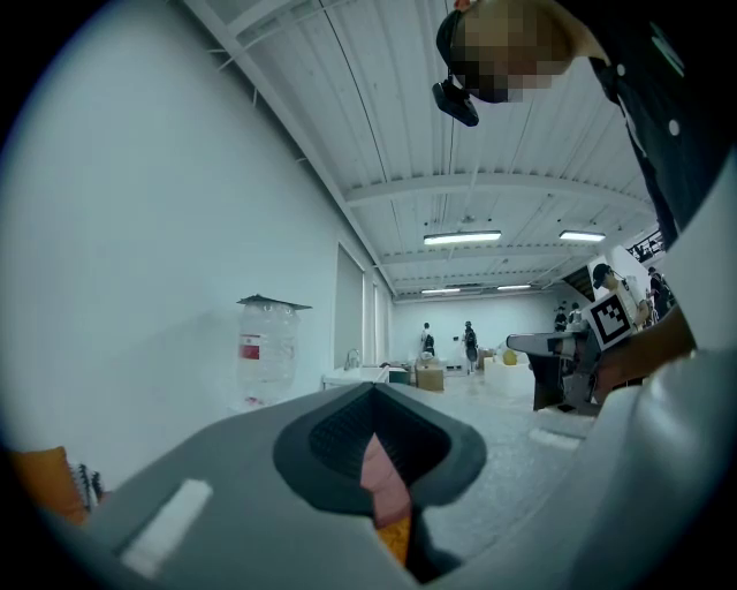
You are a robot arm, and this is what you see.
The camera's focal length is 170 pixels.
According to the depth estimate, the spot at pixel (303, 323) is 4.3 feet from the camera.
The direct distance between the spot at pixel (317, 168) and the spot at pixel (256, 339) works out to 5.1 feet.
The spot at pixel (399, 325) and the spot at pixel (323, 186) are 12.9 feet apart.
